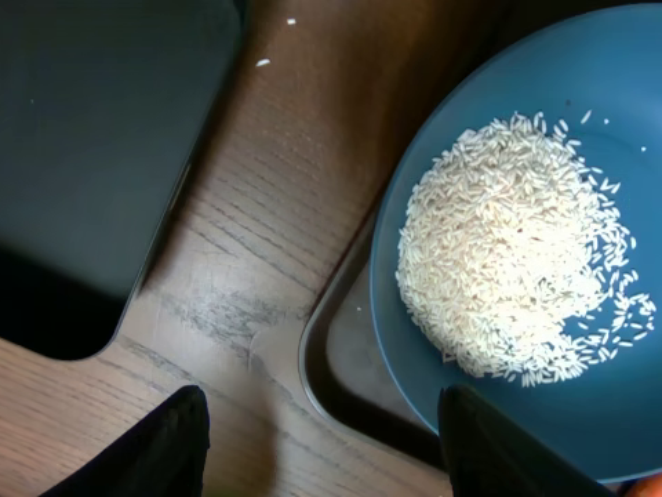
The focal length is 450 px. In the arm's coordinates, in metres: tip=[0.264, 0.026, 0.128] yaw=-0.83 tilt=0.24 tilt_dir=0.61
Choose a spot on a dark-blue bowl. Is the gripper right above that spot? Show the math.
Dark-blue bowl: at (657, 64)
Going straight down, the gripper lands at: (314, 256)
Error right in the image ≈ 0.142 m
Error up in the image ≈ 0.091 m
Image right, in the arm's axes = (cos(yaw), sin(yaw)) = (cos(-0.83), sin(-0.83)) = (0.675, -0.738)
Image up, in the arm's axes = (-sin(yaw), cos(yaw)) = (0.738, 0.675)
Move = error right × image right + error up × image up = 0.142 × (0.675, -0.738) + 0.091 × (0.738, 0.675) = (0.163, -0.043) m
Target = tip + move = (0.264, 0.026) + (0.163, -0.043) = (0.427, -0.017) m
Length of the move = √(0.163² + (-0.043)²) = 0.169 m
Lined up (within 0.02 m)? 0.169 ≥ 0.02, so no
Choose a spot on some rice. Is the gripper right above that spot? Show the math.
Rice: at (509, 228)
Going straight down, the gripper lands at: (314, 256)
Error right in the image ≈ 0.093 m
Error up in the image ≈ 0.018 m
Image right, in the arm's axes = (cos(yaw), sin(yaw)) = (cos(-0.83), sin(-0.83)) = (0.675, -0.738)
Image up, in the arm's axes = (-sin(yaw), cos(yaw)) = (0.738, 0.675)
Move = error right × image right + error up × image up = 0.093 × (0.675, -0.738) + 0.018 × (0.738, 0.675) = (0.076, -0.056) m
Target = tip + move = (0.264, 0.026) + (0.076, -0.056) = (0.340, -0.030) m
Length of the move = √(0.076² + (-0.056)²) = 0.094 m
Lined up (within 0.02 m)? 0.094 ≥ 0.02, so no
